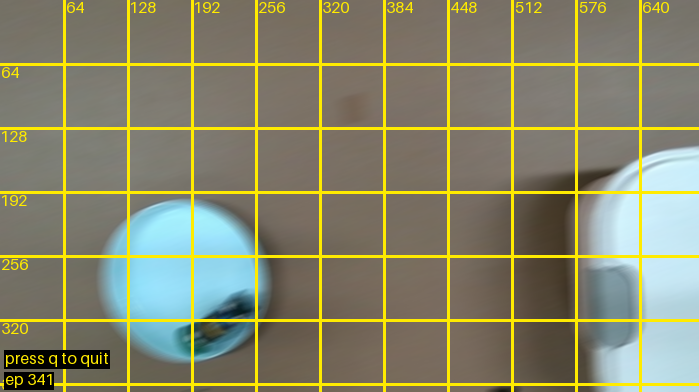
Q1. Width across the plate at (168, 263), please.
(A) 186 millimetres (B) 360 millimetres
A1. A

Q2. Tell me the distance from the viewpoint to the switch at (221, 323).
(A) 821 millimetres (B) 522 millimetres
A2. B

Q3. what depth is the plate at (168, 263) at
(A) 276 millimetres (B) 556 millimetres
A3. B

